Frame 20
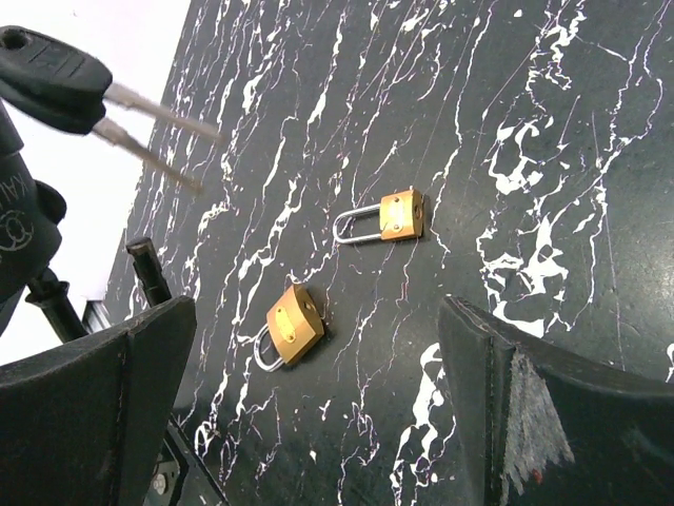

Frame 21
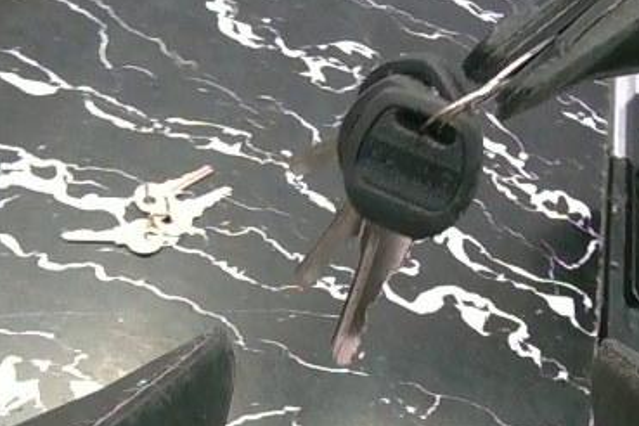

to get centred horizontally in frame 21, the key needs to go right.
